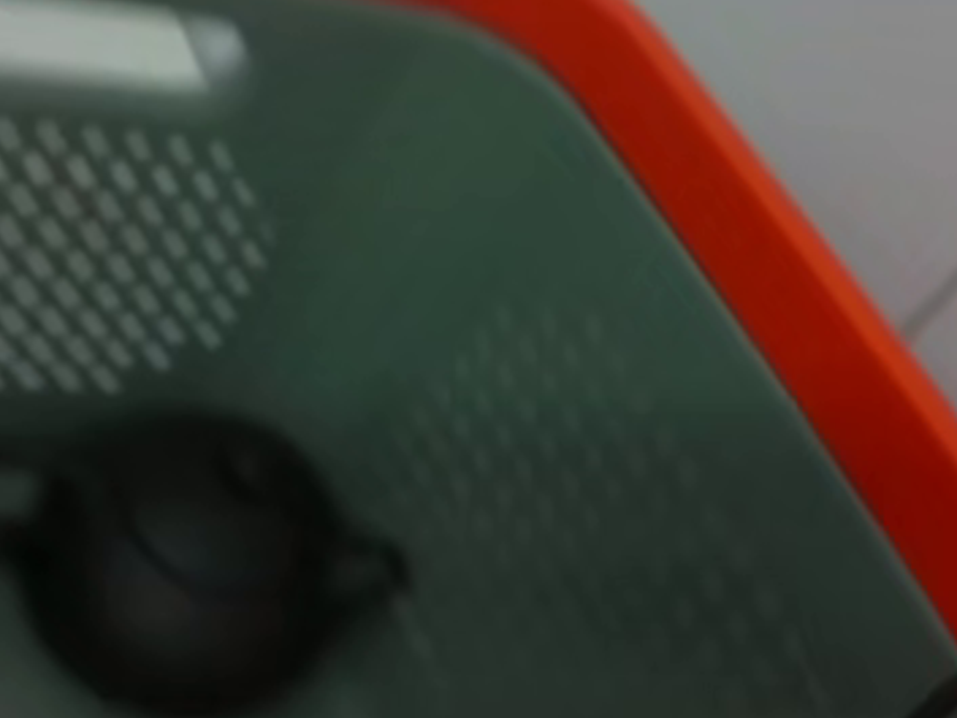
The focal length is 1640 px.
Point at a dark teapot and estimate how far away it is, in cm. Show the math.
Position in the image: (188, 562)
Opposite edges: (45, 644), (267, 429)
Span in pixels = sqrt((267 - 45)**2 + (644 - 429)**2) = 309 px
Actual span ~ 7.1 cm
Distance = focal length * actual span / span in pixels = 1640 * 7.1 / 309 = 37.7 cm
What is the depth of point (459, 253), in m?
0.390
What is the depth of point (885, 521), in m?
0.304
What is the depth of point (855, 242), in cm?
39.2
